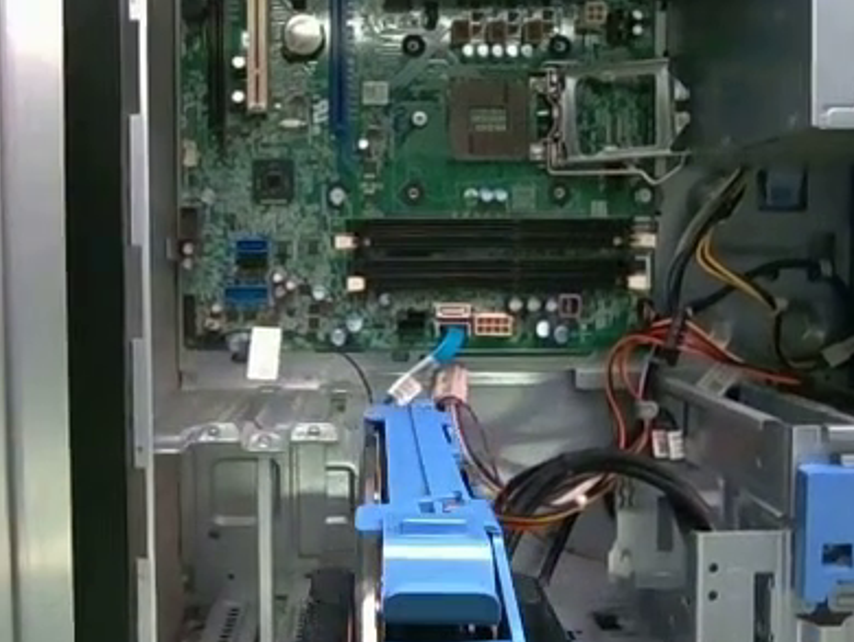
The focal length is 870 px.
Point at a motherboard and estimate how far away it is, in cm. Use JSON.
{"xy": [432, 108], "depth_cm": 44.1}
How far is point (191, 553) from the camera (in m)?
0.460
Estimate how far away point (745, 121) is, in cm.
35.5
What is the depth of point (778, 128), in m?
0.327
